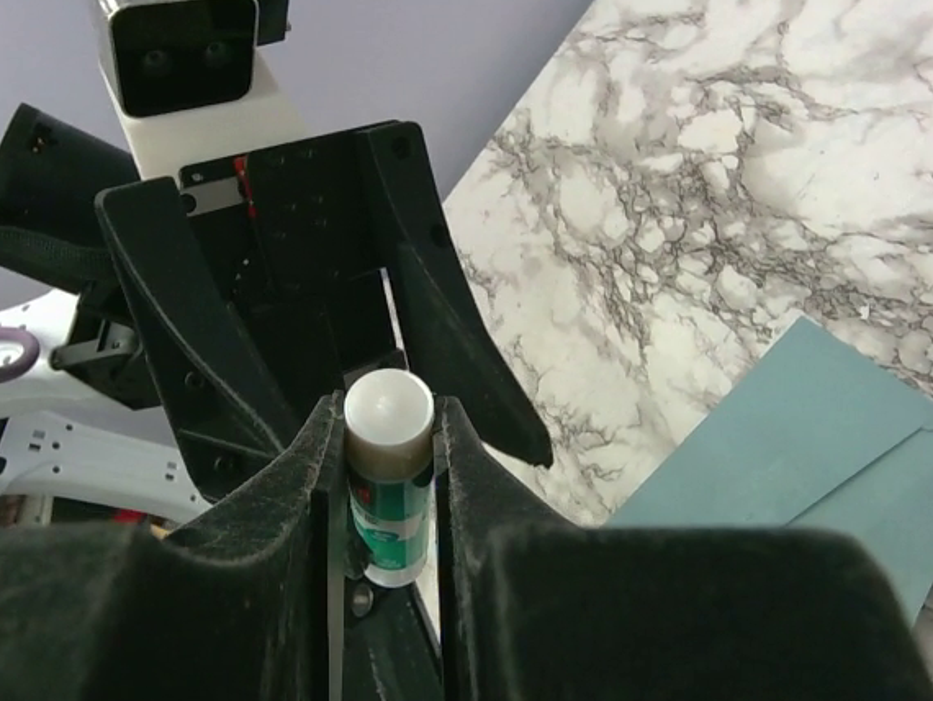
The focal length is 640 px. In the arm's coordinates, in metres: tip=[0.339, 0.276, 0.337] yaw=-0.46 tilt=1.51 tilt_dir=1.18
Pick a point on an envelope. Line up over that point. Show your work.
Envelope: at (820, 443)
Spot straight below the gripper: (539, 467)
Error right in the picture: about 0.013 m
Error up in the picture: about 0.086 m
Picture right, in the arm's axes = (cos(yaw), sin(yaw)) = (cos(-0.46), sin(-0.46)) = (0.896, -0.444)
Picture up, in the arm's axes = (-sin(yaw), cos(yaw)) = (0.444, 0.896)
Move = error right * picture right + error up * picture up = 0.013 * (0.896, -0.444) + 0.086 * (0.444, 0.896) = (0.050, 0.071) m
New position = tip + move = (0.339, 0.276) + (0.050, 0.071) = (0.389, 0.347) m
Distance to move = sqrt(0.050^2 + 0.071^2) = 0.087 m
Lined up before moving (within 0.02 m)? 0.087 >= 0.02, so no
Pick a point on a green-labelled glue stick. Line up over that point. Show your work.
Green-labelled glue stick: at (387, 408)
Spot straight below the gripper: (539, 467)
Error right in the picture: about 0.015 m, after correcting for the viewing angle (in raw pixels, the point is left of the landing spot)
Error up in the picture: about -0.012 m, after correcting for the viewing angle (in raw pixels, the point is above the landing spot)
Picture right, in the arm's axes = (cos(yaw), sin(yaw)) = (cos(-0.46), sin(-0.46)) = (0.896, -0.444)
Picture up, in the arm's axes = (-sin(yaw), cos(yaw)) = (0.444, 0.896)
Move = error right * picture right + error up * picture up = 0.015 * (0.896, -0.444) + (-0.012) * (0.444, 0.896) = (0.008, -0.017) m
New position = tip + move = (0.339, 0.276) + (0.008, -0.017) = (0.347, 0.259) m
Distance to move = sqrt(0.008^2 + (-0.017)^2) = 0.019 m
Lined up before moving (within 0.02 m)? 0.019 < 0.02, so yes
